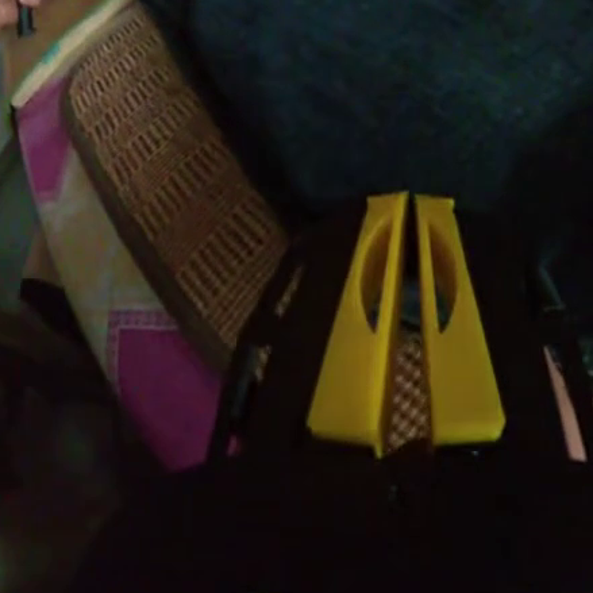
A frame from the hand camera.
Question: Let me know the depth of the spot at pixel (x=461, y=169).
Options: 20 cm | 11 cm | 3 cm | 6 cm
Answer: 20 cm

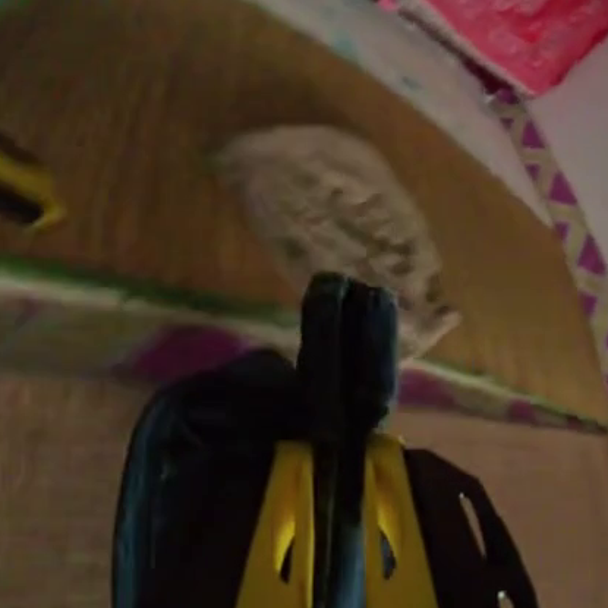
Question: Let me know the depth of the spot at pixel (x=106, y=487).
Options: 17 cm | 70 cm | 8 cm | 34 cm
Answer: 34 cm

